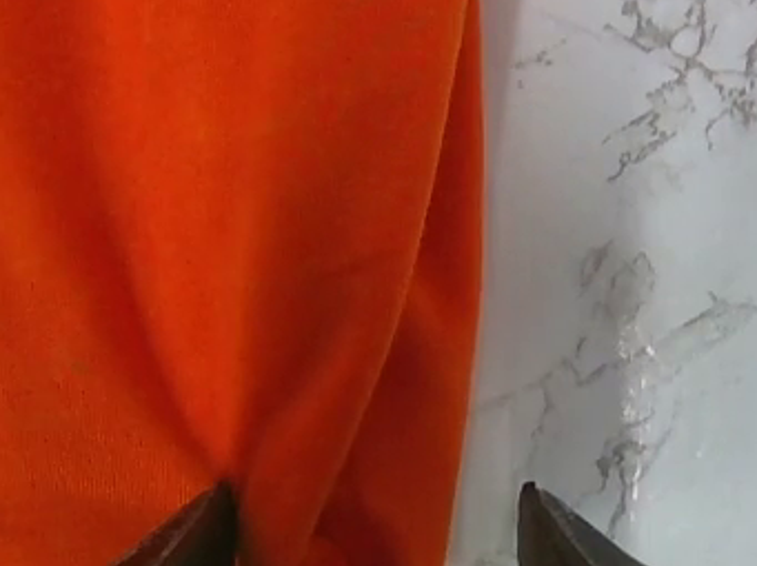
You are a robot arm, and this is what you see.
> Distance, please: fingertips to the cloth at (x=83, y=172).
7.4 cm.
